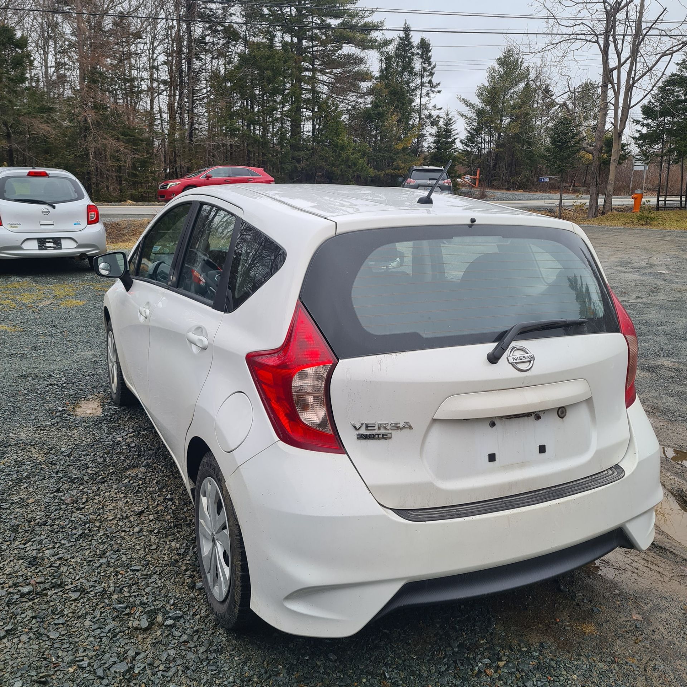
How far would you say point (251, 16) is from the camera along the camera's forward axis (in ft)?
130

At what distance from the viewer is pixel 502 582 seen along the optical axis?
83.2 inches

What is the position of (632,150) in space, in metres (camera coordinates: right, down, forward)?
(19.97, -13.33, 43.66)

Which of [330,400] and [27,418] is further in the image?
[27,418]

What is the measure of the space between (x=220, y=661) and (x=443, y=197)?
2183mm

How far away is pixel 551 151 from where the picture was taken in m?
34.4

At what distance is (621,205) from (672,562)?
3829cm

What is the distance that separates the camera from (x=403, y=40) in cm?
6500

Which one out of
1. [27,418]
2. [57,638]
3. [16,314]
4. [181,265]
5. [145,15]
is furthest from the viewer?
[145,15]

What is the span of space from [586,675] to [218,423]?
158 centimetres

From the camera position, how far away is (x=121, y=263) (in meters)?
4.03

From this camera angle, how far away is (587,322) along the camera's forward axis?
2.42 metres

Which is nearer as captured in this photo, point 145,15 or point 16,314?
point 16,314

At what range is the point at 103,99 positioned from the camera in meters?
32.9

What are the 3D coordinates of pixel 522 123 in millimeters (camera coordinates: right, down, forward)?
(16568, -20334, 58250)

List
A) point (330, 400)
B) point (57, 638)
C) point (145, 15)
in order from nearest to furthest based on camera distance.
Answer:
point (330, 400)
point (57, 638)
point (145, 15)

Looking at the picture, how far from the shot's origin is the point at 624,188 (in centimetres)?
5853

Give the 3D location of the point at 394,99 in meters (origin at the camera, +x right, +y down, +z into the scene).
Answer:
(4.34, -20.62, 53.34)

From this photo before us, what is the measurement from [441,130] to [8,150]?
38.8 m

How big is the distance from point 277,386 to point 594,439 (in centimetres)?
119

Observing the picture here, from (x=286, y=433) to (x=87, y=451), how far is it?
8.11 feet

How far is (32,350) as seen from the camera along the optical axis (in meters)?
6.36

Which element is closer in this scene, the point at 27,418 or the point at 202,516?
the point at 202,516
